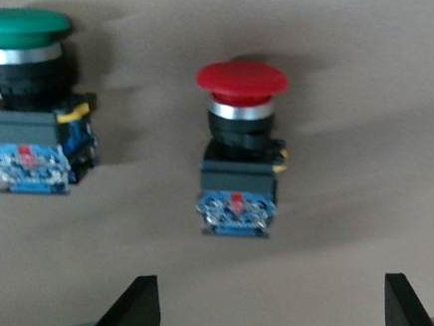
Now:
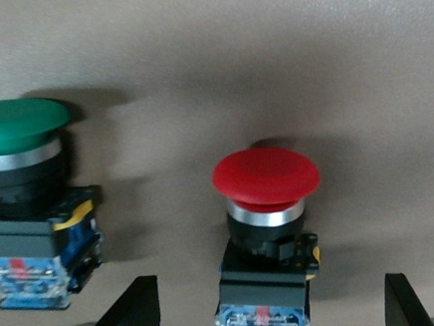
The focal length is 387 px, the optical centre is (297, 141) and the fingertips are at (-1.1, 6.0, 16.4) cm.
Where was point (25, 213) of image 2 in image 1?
[31, 106]
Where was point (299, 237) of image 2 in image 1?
[269, 140]
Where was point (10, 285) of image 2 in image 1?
[18, 171]
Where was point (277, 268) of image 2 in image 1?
[250, 159]
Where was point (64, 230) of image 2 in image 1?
[65, 124]
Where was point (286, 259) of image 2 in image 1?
[257, 150]
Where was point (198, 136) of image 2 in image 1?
[184, 51]
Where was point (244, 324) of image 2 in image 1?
[221, 210]
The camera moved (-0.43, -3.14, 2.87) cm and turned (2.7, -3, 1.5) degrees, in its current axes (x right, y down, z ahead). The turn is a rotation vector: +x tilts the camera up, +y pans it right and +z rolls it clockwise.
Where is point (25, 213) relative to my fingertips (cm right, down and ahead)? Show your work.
In image 1: (31, 106)
Lens distortion: small
Corrected for the turn = (31, 106) rotated by (-2.7, 3, -1.5) degrees = (60, 132)
Parallax in y = 132 - 213 = -81 px
Pixels from centre = 132 - 141 = -9 px
Depth = (focal length · move down - pixels from centre · move ahead) / parallax = (387 · (-3.14) - (-9) · 2.87) / (-81) = (-1215.18 - (-25.83)) / (-81) = -1189.35 / (-81) = 14.7 cm
Right of the camera ≈ -10.5 cm
Down from the camera ≈ 2.8 cm
Offset = (right, down, depth) - fingertips = (-10.5, 2.8, 14.7) - (-1.1, 6.0, 16.4) = (-9.4, -3.2, -1.7) cm
Between the fingers? no
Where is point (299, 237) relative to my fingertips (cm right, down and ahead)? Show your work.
In image 1: (269, 140)
Lens distortion: small
Corrected for the turn = (269, 140) rotated by (-2.7, 3, -1.5) degrees = (290, 159)
Parallax in y = 159 - 237 = -78 px
Pixels from centre = 159 - 141 = 18 px
Depth = (focal length · move down - pixels from centre · move ahead) / parallax = (387 · (-3.14) - 18 · 2.87) / (-78) = (-1215.18 - 51.66) / (-78) = -1266.84 / (-78) = 16.2 cm
Right of the camera = (x - centre x) · depth / focal length = (299 - 297) · 16.2 / 387 = 0.1 cm
Down from the camera = (y - centre y) · depth / focal length = (237 - 141) · 16.2 / 387 = 4.0 cm
Offset = (right, down, depth) - fingertips = (0.1, 4.0, 16.2) - (-1.1, 6.0, 16.4) = (1.2, -2.0, -0.2) cm
Between the fingers? no
